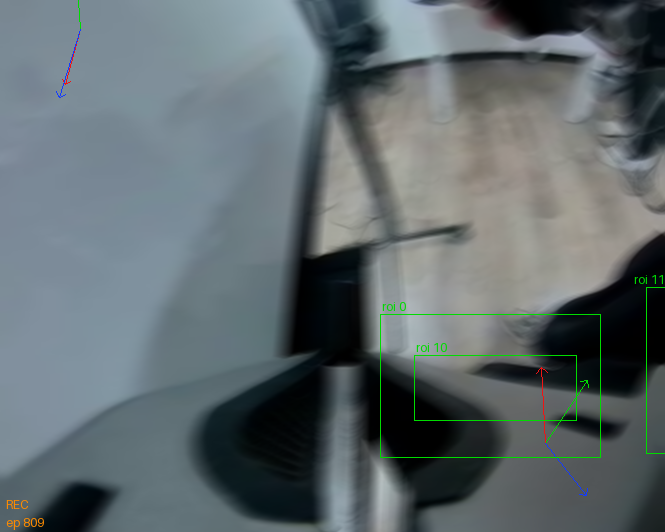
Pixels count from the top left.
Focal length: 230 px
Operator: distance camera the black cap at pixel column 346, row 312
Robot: ~10.4 cm
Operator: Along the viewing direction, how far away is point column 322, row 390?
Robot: ~10.4 cm
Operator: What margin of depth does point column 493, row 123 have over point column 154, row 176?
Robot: ~104.0 cm
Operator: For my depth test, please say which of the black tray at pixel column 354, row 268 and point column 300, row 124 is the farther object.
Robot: point column 300, row 124
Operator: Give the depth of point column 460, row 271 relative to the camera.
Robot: ~91.6 cm
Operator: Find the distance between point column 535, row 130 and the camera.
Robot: ~97.5 cm
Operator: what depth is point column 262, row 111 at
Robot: ~13.6 cm
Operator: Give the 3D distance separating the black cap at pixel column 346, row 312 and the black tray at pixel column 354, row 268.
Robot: ~5.0 cm
